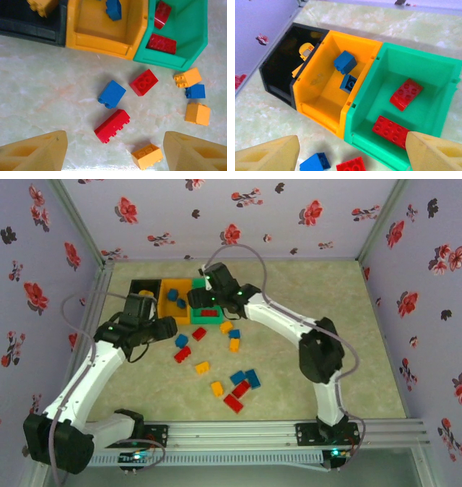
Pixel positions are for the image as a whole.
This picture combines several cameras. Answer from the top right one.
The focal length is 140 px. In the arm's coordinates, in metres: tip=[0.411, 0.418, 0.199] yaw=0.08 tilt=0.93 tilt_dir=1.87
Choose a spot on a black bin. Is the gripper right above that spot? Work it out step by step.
Black bin: pixel (277, 71)
Where the gripper would land: (378, 148)
Error right in the image ≈ -0.231 m
Error up in the image ≈ 0.182 m
Image right, in the arm's axes = (cos(yaw), sin(yaw)) = (cos(0.08), sin(0.08)) = (0.997, 0.080)
Image up, in the arm's axes = (-sin(yaw), cos(yaw)) = (-0.080, 0.997)
Move = error right × image right + error up × image up = -0.231 × (0.997, 0.080) + 0.182 × (-0.080, 0.997) = (-0.245, 0.163) m
Goal = tip + move = (0.411, 0.418) + (-0.245, 0.163) = (0.166, 0.581) m
Distance to move = √((-0.245)² + 0.163²) = 0.294 m
Lined up (within 0.02 m)? 0.294 ≥ 0.02, so no
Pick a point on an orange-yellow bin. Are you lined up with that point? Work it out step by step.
Orange-yellow bin: pixel (320, 96)
Where the gripper would land: (378, 148)
Error right in the image ≈ -0.126 m
Error up in the image ≈ 0.115 m
Image right, in the arm's axes = (cos(yaw), sin(yaw)) = (cos(0.08), sin(0.08)) = (0.997, 0.080)
Image up, in the arm's axes = (-sin(yaw), cos(yaw)) = (-0.080, 0.997)
Move = error right × image right + error up × image up = -0.126 × (0.997, 0.080) + 0.115 × (-0.080, 0.997) = (-0.135, 0.105) m
Goal = tip + move = (0.411, 0.418) + (-0.135, 0.105) = (0.276, 0.523) m
Distance to move = √((-0.135)² + 0.105²) = 0.171 m
Lined up (within 0.02 m)? 0.171 ≥ 0.02, so no
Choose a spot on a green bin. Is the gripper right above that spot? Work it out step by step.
Green bin: pixel (433, 67)
Where the gripper would land: (378, 148)
Error right in the image ≈ 0.102 m
Error up in the image ≈ 0.112 m
Image right, in the arm's axes = (cos(yaw), sin(yaw)) = (cos(0.08), sin(0.08)) = (0.997, 0.080)
Image up, in the arm's axes = (-sin(yaw), cos(yaw)) = (-0.080, 0.997)
Move = error right × image right + error up × image up = 0.102 × (0.997, 0.080) + 0.112 × (-0.080, 0.997) = (0.093, 0.120) m
Goal = tip + move = (0.411, 0.418) + (0.093, 0.120) = (0.504, 0.538) m
Distance to move = √(0.093² + 0.120²) = 0.152 m
Lined up (within 0.02 m)? 0.152 ≥ 0.02, so no
